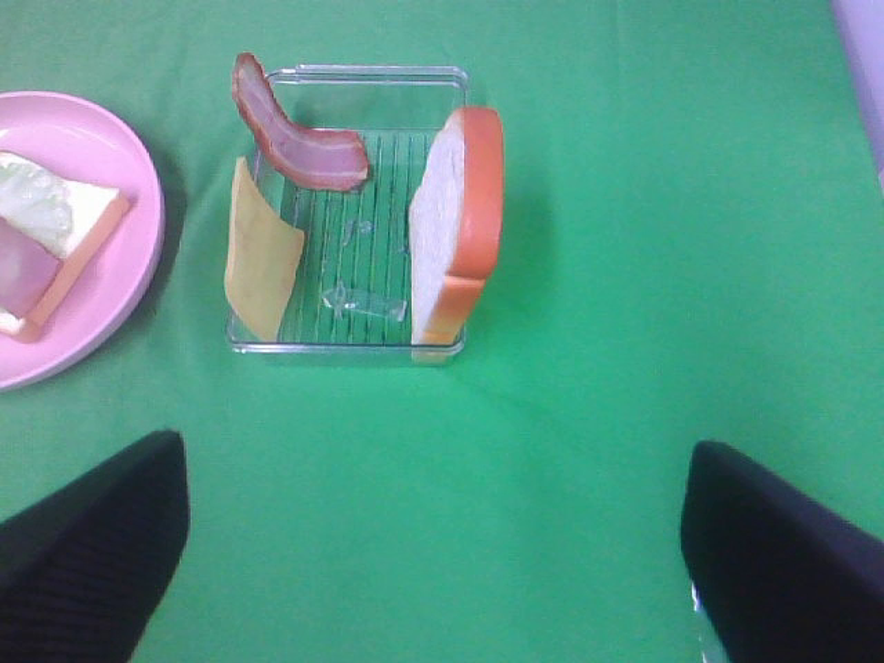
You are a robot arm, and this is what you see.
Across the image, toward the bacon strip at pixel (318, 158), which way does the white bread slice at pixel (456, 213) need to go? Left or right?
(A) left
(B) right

(A) left

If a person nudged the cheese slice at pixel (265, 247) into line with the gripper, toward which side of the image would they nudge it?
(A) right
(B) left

(A) right

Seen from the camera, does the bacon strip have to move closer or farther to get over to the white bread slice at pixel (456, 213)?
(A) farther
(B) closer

(B) closer

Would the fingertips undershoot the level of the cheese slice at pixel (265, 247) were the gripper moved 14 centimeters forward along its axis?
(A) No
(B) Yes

(B) Yes

